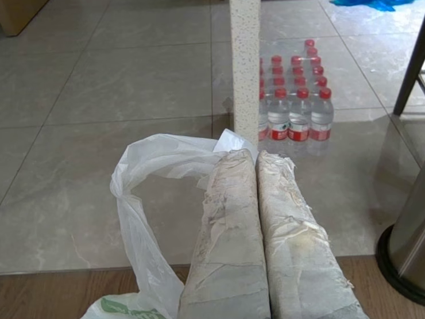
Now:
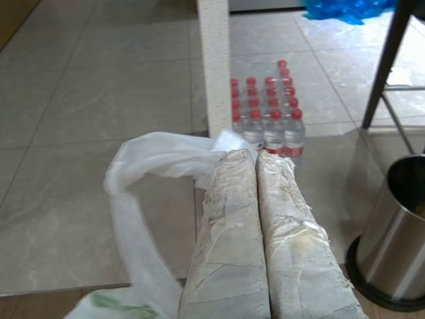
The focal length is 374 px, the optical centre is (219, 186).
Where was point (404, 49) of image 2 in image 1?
out of view
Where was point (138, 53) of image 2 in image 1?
[158, 37]
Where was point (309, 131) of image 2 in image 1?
[337, 115]
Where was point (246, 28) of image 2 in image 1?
[270, 13]
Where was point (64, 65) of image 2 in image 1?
[83, 47]
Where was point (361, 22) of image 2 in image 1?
[392, 9]
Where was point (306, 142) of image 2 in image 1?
[334, 126]
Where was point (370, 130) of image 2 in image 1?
[403, 117]
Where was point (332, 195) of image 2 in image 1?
[361, 182]
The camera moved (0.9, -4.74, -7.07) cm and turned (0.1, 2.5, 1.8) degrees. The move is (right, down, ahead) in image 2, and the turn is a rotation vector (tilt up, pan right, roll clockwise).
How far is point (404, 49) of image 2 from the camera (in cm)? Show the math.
Same point in image 1: out of view, so can't triangulate
Depth ≈ 181.3 cm
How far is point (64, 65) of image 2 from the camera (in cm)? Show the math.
Same point in image 1: (83, 47)
Lens distortion: small
Without the rotation = (83, 47) rotated by (-0.1, -2.5, -1.8) degrees = (60, 50)
Parallax in y = 50 - 65 = -15 px
Pixels from centre = 50 - 186 = -136 px
Depth = (focal length * move down - pixels from centre * move ahead) / parallax = (374 * (-4.74) - (-136) * (-7.07)) / (-15) = (-1772.76 - 961.52) / (-15) = -2734.28 / (-15) = 182.3 cm
